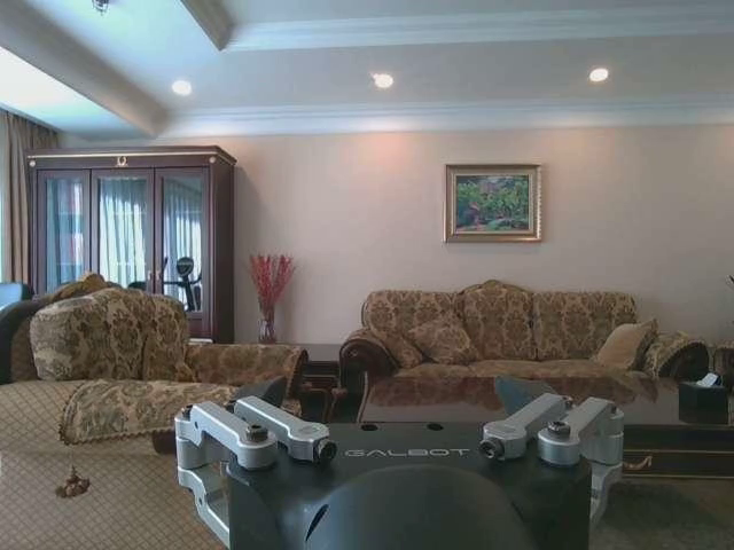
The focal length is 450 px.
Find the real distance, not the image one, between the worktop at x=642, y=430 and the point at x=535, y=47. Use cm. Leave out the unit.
235

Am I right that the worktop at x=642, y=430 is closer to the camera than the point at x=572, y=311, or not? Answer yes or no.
Yes

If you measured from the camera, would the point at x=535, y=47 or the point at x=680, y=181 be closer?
point at x=535, y=47

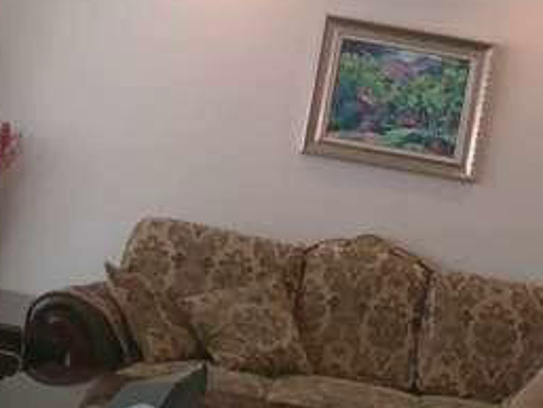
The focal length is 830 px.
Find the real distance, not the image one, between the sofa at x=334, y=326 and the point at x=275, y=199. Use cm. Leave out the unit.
69

